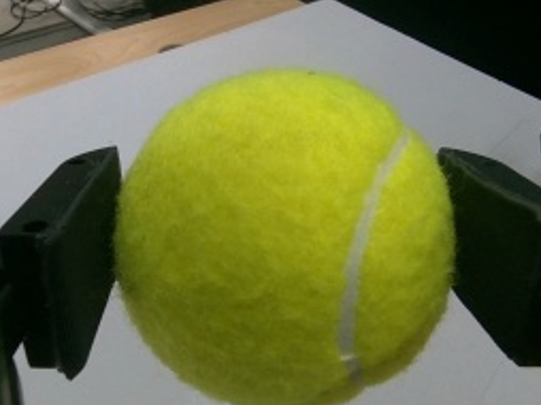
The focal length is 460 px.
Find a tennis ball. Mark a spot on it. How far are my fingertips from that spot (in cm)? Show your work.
Where the fingertips would meet: pixel (267, 199), depth ≈ 10.8 cm
Tennis ball: pixel (286, 224), depth ≈ 7.5 cm
Ahead = object depth − fingertip depth = 7.5 − 10.8 = -3.3 cm
Right of the fingertips ≈ 0.2 cm
Down from the fingertips ≈ 0.5 cm
Straight-line distance = √(ahead² + right² + down²) = √((-3.3)² + 0.2² + 0.5²) = 3.3 cm
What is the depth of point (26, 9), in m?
1.973
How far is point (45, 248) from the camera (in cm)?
7.4
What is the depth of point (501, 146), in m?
0.436
